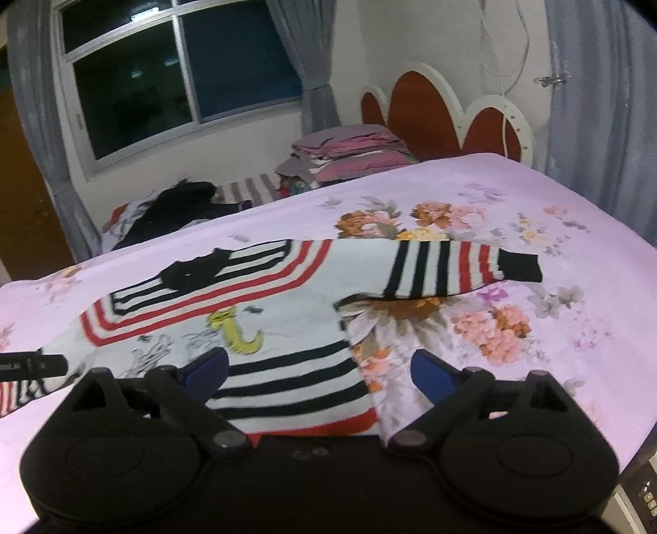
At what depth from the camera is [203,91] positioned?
1638mm

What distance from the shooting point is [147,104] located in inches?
60.57

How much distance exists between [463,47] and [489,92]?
25.4 cm

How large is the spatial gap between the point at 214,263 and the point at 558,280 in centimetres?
61.1

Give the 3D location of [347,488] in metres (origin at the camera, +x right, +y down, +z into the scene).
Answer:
(0.004, 0.036, 0.044)

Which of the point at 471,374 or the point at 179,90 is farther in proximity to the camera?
the point at 179,90

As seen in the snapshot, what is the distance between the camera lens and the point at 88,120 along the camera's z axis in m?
1.41

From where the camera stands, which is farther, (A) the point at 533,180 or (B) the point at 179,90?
(B) the point at 179,90

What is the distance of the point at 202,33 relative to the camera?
139.7 cm

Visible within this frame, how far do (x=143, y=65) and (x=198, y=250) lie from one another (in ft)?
5.89

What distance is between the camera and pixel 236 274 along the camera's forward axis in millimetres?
522

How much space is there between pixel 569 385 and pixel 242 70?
2219 millimetres

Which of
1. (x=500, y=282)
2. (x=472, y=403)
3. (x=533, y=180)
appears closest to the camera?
(x=472, y=403)

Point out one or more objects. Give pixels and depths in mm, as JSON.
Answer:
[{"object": "black cuff", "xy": [520, 267], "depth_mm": 410}]

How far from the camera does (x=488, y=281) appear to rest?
15.79 inches

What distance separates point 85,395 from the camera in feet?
0.21

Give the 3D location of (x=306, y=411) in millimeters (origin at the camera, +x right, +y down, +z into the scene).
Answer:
(-17, 135, 296)

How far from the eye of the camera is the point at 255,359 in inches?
14.16
